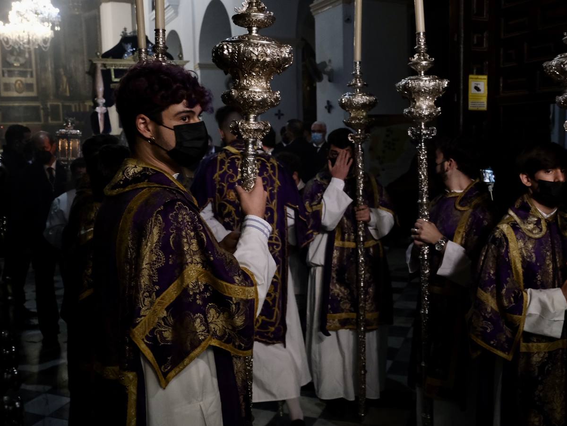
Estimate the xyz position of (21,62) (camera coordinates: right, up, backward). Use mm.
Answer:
(-10180, 5849, -22553)

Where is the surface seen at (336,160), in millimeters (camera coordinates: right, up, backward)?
(339, 333, -3667)

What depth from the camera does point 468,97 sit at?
4396 mm

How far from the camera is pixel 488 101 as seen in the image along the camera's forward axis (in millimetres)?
4413

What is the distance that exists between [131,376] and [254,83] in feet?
3.04

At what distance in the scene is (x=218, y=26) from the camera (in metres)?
13.7

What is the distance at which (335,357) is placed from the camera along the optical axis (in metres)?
3.82

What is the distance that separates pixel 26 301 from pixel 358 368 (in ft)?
16.5

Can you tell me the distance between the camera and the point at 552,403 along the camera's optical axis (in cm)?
243

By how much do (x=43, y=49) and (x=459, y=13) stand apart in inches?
855

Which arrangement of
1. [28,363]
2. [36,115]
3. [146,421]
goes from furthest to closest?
[36,115], [28,363], [146,421]

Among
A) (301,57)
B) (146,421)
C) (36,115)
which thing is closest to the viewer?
(146,421)

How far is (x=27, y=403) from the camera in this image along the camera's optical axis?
4091 mm

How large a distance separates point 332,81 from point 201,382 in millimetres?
7539

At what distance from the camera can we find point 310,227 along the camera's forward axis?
3.65 m

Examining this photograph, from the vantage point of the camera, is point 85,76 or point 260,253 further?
point 85,76

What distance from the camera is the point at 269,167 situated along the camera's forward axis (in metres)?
3.44

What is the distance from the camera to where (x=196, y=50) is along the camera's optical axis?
561 inches

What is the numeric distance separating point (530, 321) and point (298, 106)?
965 centimetres

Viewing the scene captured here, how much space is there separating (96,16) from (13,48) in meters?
3.35

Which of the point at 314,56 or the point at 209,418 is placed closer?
the point at 209,418

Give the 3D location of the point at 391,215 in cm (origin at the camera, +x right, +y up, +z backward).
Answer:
(71, -1, -379)

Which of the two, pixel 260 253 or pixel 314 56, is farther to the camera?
pixel 314 56
